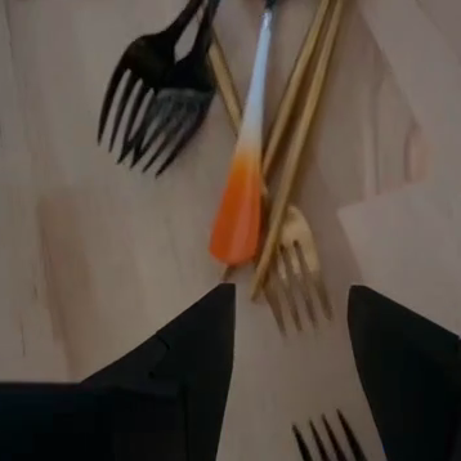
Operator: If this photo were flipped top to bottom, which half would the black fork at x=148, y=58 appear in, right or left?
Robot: left
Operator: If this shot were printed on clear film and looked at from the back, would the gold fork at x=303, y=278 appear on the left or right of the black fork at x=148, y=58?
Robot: left
